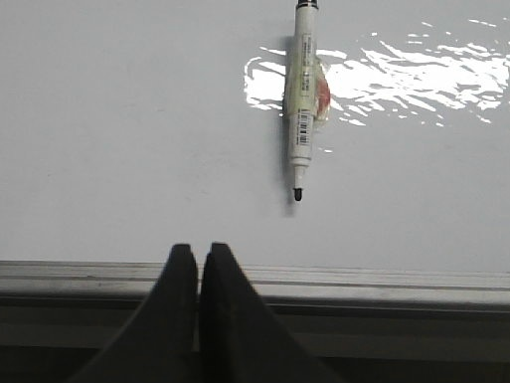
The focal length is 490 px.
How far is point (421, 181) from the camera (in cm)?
31.9
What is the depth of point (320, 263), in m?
0.30
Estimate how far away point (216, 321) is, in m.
0.08
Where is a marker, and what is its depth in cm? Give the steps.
Pixel: (303, 65)
Endpoints: (285, 97), (315, 99)
Span in the image = sqrt((315 - 285)^2 + (99 - 97)^2) = 30 px
Physical span ≈ 2.0 cm
Depth = focal length * physical span / span in the image = 490 * 2.0 / 30 = 32.7 cm
